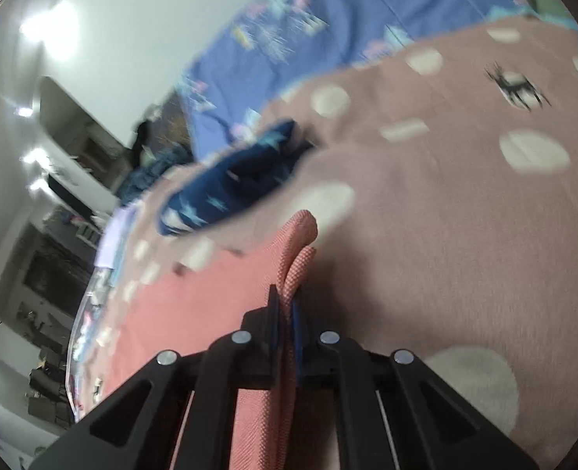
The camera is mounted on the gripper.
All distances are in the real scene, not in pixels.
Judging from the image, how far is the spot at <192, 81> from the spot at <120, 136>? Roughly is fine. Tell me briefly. approx 111 centimetres
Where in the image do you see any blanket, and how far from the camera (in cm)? <439, 215>, 12 centimetres
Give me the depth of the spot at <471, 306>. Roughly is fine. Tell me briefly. It's about 9 centimetres away.
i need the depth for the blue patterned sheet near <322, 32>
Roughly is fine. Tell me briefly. Roughly 57 centimetres.
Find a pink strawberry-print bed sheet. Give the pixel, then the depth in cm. I'd need a view that shows the pink strawberry-print bed sheet, and this one doesn't.
